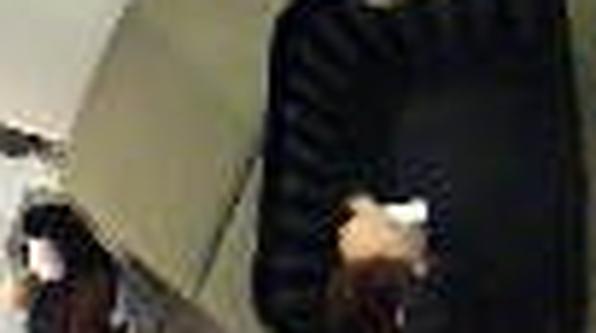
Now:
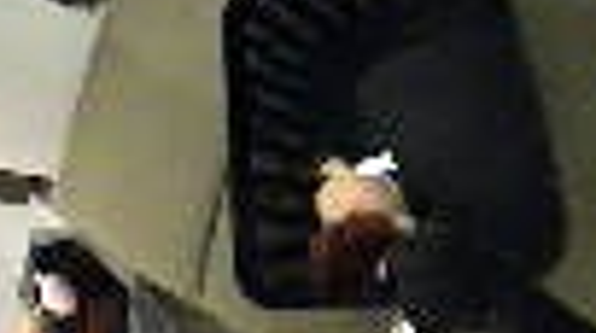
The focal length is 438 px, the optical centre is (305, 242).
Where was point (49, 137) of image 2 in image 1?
[64, 103]
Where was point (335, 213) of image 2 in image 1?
[360, 252]
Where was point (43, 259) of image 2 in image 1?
[35, 221]
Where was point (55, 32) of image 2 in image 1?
[86, 0]
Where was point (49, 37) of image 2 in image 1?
[78, 5]
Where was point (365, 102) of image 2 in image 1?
[401, 141]
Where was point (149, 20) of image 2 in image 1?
[188, 7]
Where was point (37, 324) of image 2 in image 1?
[22, 286]
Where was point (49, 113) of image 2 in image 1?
[67, 80]
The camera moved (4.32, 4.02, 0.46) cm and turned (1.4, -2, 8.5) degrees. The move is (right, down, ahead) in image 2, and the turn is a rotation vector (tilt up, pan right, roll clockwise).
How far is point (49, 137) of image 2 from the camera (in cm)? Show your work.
In image 1: (64, 103)
Lens distortion: too large to triangulate
Estimated depth ≈ 122.5 cm
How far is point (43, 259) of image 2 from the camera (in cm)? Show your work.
In image 1: (35, 221)
Lens distortion: too large to triangulate
Estimated depth ≈ 131.8 cm
